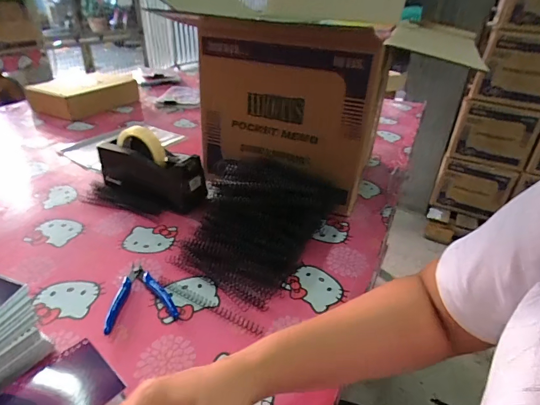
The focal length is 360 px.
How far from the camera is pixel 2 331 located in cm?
33.0

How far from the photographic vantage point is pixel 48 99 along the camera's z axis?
1018 mm

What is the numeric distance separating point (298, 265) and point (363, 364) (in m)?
0.225

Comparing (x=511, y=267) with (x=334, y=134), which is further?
(x=334, y=134)

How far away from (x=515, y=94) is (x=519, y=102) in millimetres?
41

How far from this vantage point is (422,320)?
1.096 feet

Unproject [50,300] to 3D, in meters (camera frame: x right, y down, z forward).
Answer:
(-0.287, 0.128, 0.460)

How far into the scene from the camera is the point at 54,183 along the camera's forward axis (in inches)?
27.94

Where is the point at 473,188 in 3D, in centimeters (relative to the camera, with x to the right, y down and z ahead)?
(106.9, -7.2, 193.7)

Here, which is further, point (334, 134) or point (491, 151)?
point (491, 151)

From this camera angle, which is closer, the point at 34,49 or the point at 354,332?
the point at 354,332

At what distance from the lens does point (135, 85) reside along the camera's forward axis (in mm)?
1280

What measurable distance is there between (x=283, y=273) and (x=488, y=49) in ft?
5.434

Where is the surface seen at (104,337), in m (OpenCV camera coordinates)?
(-0.193, 0.158, 0.413)

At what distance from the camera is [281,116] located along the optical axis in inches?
25.06

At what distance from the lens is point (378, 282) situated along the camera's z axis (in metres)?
0.521

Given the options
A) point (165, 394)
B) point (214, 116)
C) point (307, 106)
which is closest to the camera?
point (165, 394)

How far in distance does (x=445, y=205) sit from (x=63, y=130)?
189.8 cm

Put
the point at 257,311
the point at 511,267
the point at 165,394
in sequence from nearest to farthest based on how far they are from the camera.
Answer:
1. the point at 165,394
2. the point at 511,267
3. the point at 257,311

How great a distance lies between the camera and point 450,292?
12.29 inches

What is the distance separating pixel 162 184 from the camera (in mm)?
650

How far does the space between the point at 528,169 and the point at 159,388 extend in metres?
2.101

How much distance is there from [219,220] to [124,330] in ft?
0.669
